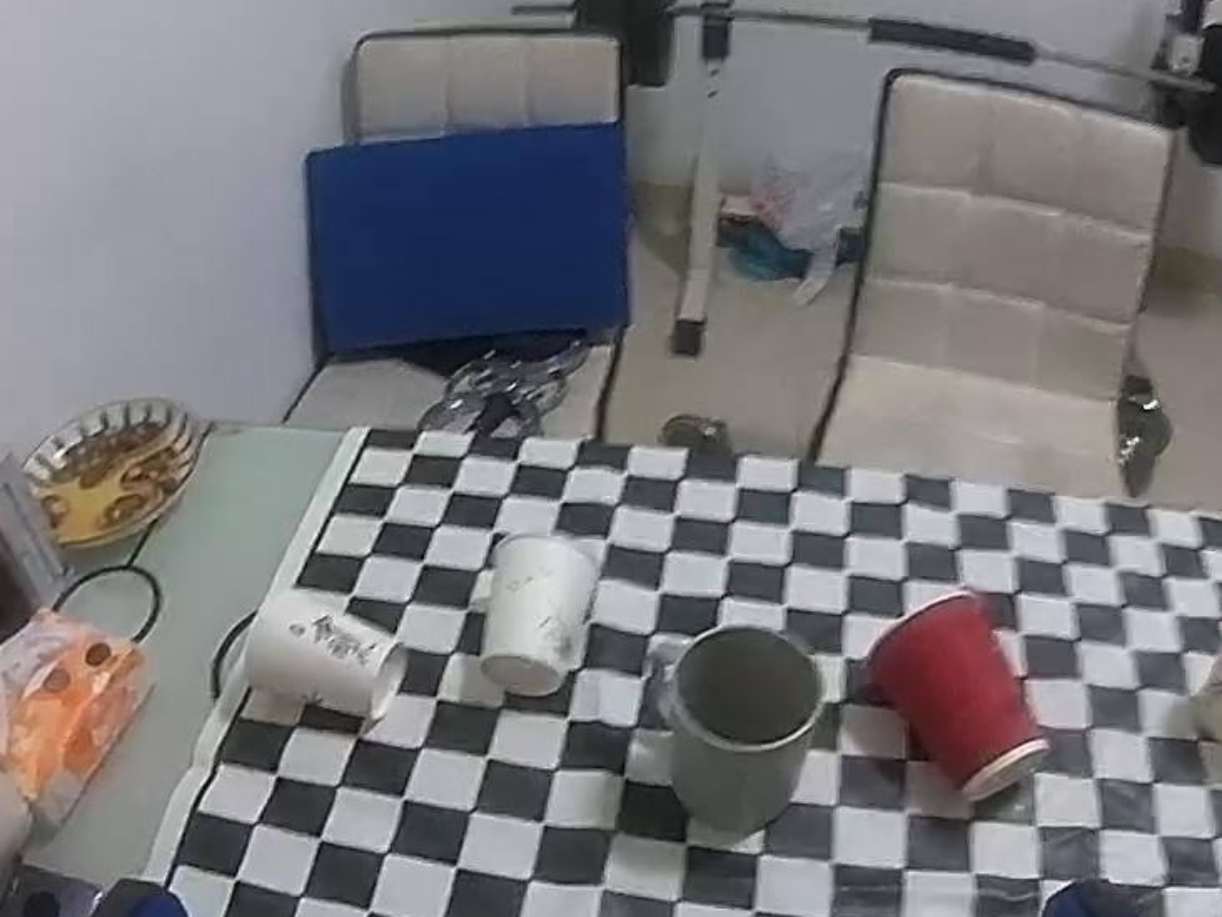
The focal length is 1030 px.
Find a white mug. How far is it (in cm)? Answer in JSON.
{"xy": [540, 580], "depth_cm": 68.1}
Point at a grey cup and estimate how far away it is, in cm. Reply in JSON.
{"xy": [745, 694], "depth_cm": 61.7}
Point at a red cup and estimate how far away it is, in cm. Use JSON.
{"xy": [949, 670], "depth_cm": 61.1}
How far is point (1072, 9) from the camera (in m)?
1.971
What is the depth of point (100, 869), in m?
0.609
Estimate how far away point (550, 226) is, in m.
1.417
